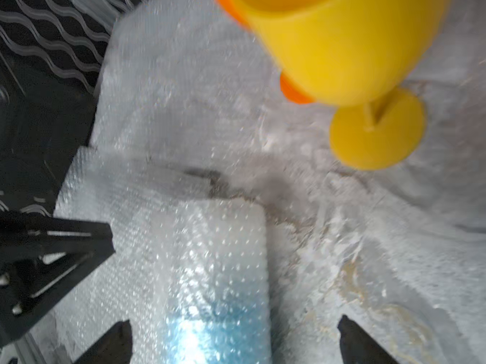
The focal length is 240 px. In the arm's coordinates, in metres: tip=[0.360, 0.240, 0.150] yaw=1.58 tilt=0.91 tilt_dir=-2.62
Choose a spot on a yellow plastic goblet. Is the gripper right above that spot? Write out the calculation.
Yellow plastic goblet: pixel (347, 39)
Where the gripper would land: (328, 306)
Error right in the image ≈ 0.052 m
Error up in the image ≈ 0.106 m
Image right, in the arm's axes = (cos(yaw), sin(yaw)) = (cos(1.58), sin(1.58)) = (-0.009, 1.000)
Image up, in the arm's axes = (-sin(yaw), cos(yaw)) = (-1.000, -0.009)
Move = error right × image right + error up × image up = 0.052 × (-0.009, 1.000) + 0.106 × (-1.000, -0.009) = (-0.106, 0.051) m
Target = tip + move = (0.360, 0.240) + (-0.106, 0.051) = (0.254, 0.291) m
Distance to move = √((-0.106)² + 0.051²) = 0.118 m
Lined up (within 0.02 m)? 0.118 ≥ 0.02, so no
